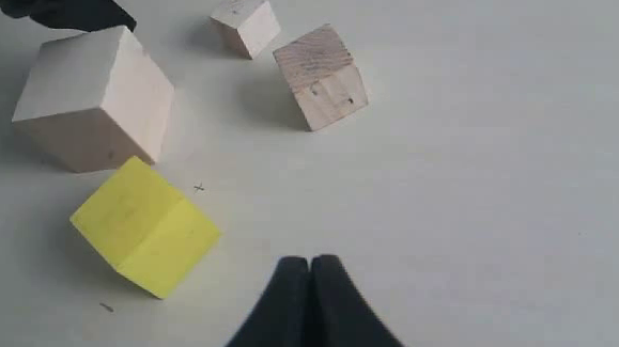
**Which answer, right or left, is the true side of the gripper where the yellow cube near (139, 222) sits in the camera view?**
left

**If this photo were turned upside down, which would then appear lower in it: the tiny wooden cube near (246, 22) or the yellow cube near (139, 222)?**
the tiny wooden cube

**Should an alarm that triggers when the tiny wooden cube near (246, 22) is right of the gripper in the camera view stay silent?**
yes

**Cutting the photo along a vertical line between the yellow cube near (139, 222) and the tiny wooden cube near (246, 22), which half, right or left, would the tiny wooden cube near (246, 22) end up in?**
right

